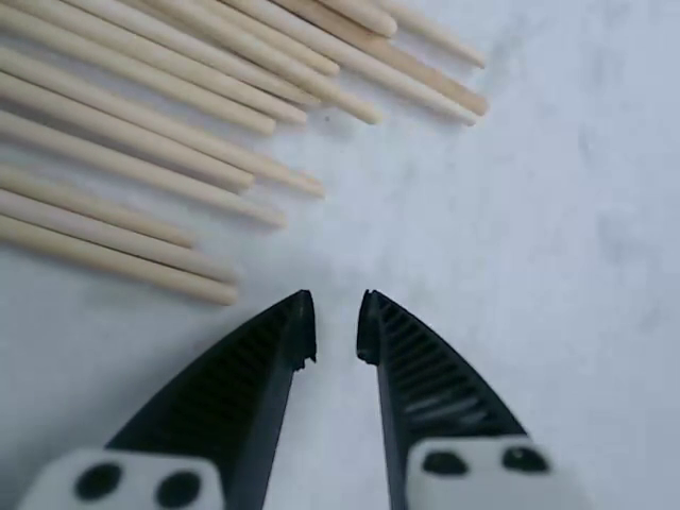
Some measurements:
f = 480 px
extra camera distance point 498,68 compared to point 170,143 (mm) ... 34
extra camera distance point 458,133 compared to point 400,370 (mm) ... 60
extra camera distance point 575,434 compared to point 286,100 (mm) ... 28
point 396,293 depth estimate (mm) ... 155
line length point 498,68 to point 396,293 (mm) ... 85
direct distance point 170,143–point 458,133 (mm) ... 91
